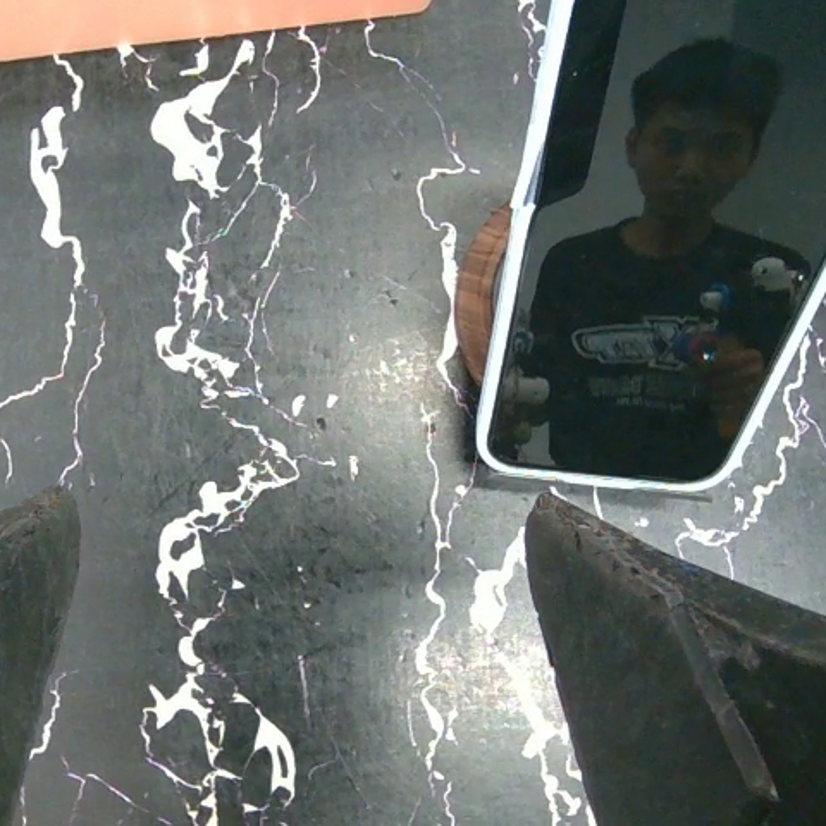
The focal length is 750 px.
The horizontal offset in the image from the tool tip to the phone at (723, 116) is 3.5 inches to the right.
